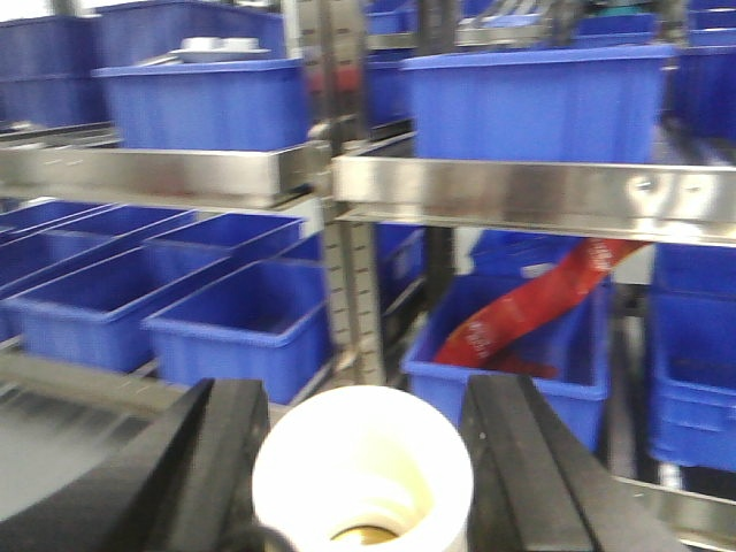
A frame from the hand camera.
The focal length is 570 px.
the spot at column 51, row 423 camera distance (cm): 172.2
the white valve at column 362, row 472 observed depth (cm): 13.5
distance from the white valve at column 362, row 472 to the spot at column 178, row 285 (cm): 142.9
